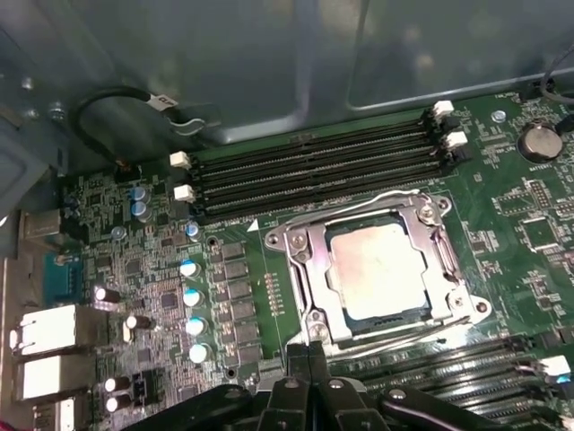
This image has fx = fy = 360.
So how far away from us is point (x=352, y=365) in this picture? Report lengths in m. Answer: Maybe 0.167 metres.
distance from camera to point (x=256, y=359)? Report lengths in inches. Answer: Close to 6.6 inches.
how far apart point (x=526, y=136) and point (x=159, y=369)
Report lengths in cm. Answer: Roughly 23.2 centimetres.
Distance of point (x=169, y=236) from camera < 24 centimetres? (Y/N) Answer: Y
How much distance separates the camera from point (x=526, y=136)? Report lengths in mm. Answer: The depth is 200 millimetres.
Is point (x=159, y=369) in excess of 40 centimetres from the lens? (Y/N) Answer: N
